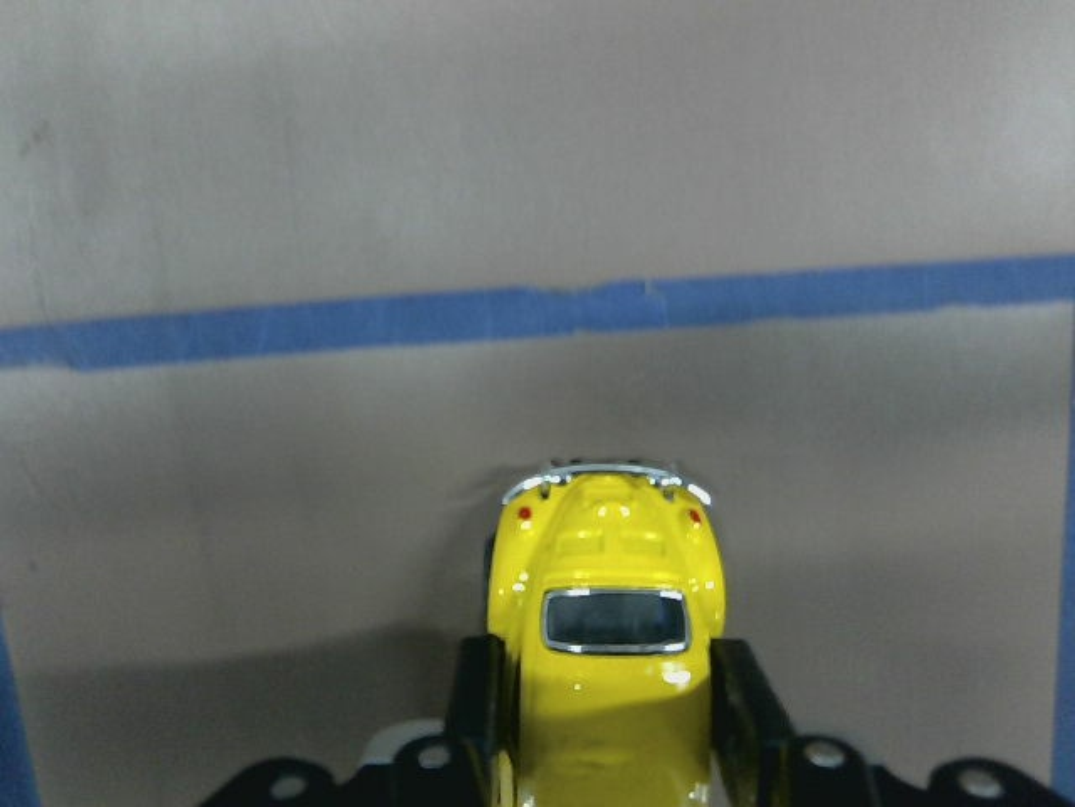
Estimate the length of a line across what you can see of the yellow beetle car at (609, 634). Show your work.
Real size ≈ 4.1 cm
Edge pixels: (494, 634), (719, 634)
Apparent size = 719 - 494 = 225 px
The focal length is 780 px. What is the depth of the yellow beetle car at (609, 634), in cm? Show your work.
Distance from the camera = focal length · real size / apparent size = 780 · 4.1 / 225 = 14.2 cm
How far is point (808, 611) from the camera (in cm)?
17.5
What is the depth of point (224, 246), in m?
0.155
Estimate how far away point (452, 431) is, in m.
0.164
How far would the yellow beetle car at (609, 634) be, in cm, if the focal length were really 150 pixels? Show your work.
Distance from the camera = focal length · real size / apparent size = 150 · 4.1 / 225 = 2.7 cm
